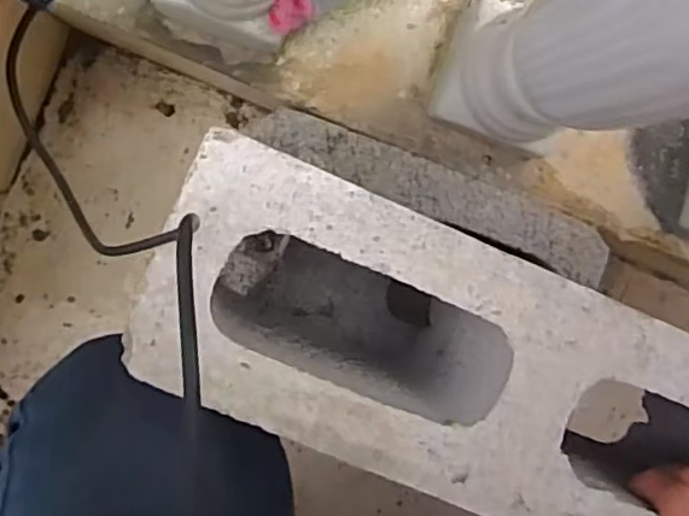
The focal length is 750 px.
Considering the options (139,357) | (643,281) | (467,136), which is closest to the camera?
(139,357)

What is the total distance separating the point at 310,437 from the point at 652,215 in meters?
0.379

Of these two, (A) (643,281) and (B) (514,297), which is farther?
(A) (643,281)

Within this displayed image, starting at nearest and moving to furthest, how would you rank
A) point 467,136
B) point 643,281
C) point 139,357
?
point 139,357 → point 467,136 → point 643,281

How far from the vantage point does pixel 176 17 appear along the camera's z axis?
1.687 ft

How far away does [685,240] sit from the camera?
0.610 m

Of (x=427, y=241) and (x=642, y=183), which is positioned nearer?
(x=427, y=241)

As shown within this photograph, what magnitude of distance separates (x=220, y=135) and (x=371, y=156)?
0.217 m

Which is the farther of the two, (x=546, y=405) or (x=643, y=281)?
(x=643, y=281)

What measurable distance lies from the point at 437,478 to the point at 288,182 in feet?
0.514

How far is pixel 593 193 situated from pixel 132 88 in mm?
425

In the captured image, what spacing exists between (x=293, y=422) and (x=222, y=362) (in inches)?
1.71

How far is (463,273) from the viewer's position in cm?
35.5

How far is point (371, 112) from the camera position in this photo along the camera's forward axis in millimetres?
562

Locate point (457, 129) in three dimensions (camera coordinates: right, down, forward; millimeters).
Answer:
(88, -101, 575)

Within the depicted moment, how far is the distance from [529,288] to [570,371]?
0.046 meters

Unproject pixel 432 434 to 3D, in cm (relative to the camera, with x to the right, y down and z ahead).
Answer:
(4.2, 8.3, 36.3)

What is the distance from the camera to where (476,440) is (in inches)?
14.36

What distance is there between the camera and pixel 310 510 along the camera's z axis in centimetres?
76.7

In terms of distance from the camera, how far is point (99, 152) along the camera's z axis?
2.291 ft

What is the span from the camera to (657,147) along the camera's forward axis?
60.9cm

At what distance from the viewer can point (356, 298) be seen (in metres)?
0.548

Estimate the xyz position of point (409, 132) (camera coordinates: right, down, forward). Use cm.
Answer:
(5.0, -9.7, 56.5)
